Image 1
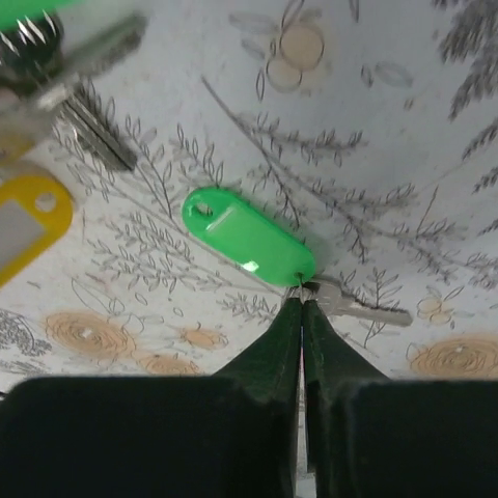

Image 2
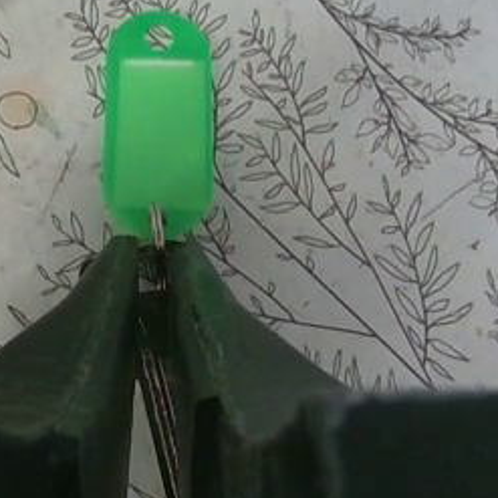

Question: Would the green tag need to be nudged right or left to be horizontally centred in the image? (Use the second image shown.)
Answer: right

